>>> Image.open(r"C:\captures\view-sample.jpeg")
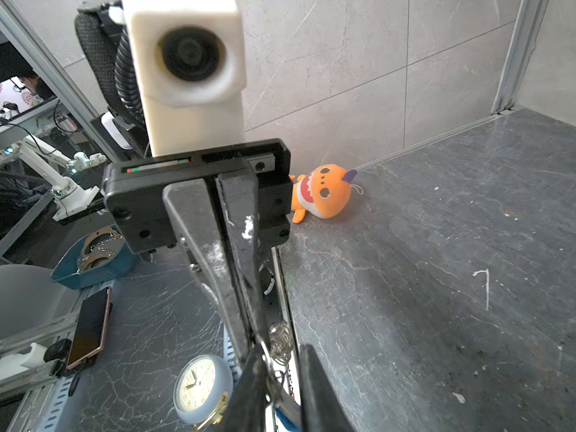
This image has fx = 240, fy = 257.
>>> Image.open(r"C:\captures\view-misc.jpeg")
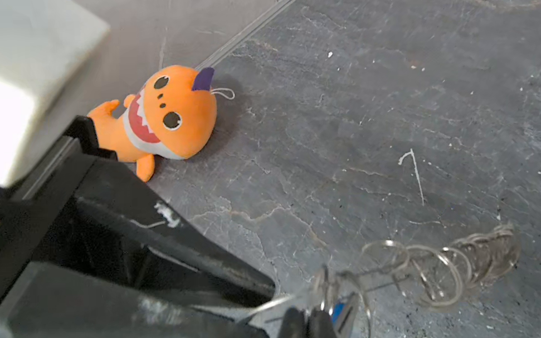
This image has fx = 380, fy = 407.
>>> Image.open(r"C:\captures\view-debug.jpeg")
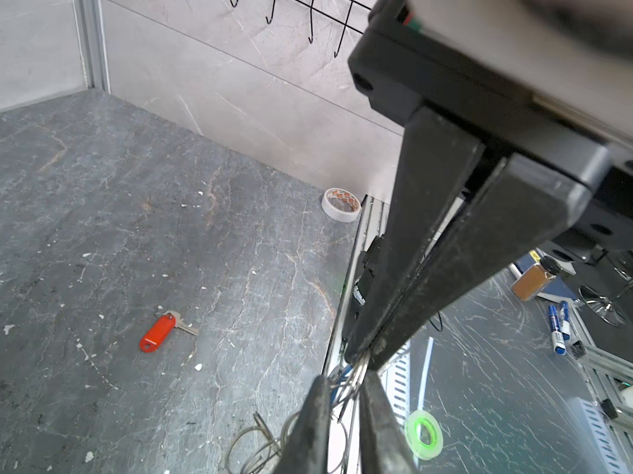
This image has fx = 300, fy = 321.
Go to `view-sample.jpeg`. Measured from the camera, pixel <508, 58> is 64 cm away.
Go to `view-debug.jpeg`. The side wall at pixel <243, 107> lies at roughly 74 cm from the camera.
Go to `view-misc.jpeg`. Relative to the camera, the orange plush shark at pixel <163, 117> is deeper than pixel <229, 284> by 34 cm.
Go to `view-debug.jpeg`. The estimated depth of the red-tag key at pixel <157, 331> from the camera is 40 cm.
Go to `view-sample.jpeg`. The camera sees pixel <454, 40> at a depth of 60 cm.
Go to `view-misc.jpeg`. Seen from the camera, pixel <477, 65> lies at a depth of 47 cm.
